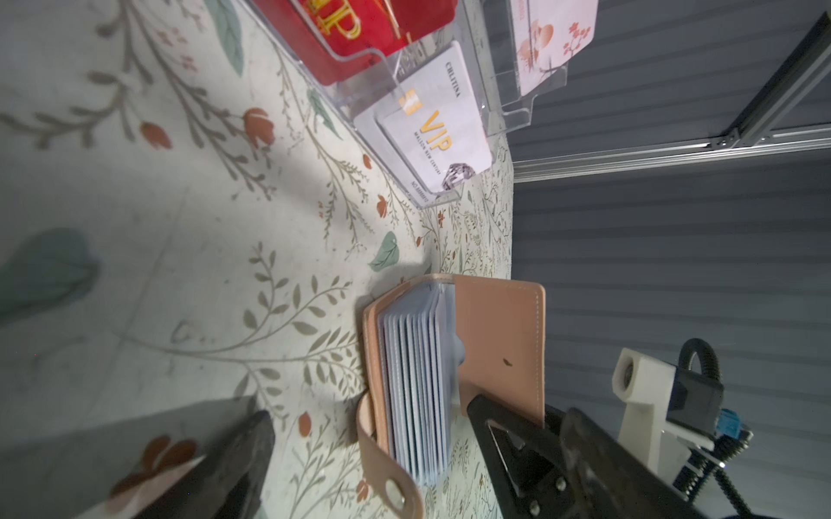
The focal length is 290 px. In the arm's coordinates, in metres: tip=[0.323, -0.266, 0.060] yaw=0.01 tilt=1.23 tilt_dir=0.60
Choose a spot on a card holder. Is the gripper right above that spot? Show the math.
Card holder: at (497, 309)
Where the gripper would land: (301, 406)
Gap right in the picture ≈ 0.092 m
Gap up in the picture ≈ 0.030 m
Picture right, in the arm's axes = (cos(yaw), sin(yaw)) = (cos(0.01), sin(0.01)) = (1.000, 0.010)
Picture up, in the arm's axes = (-sin(yaw), cos(yaw)) = (-0.010, 1.000)
Move = gap right · picture right + gap up · picture up = 0.092 · (1.000, 0.010) + 0.030 · (-0.010, 1.000) = (0.092, 0.031) m
Goal = tip + move = (0.323, -0.266) + (0.092, 0.031) = (0.415, -0.235) m
Length of the move = √(0.092² + 0.031²) = 0.097 m
Lined up (within 0.02 m)? 0.097 ≥ 0.02, so no
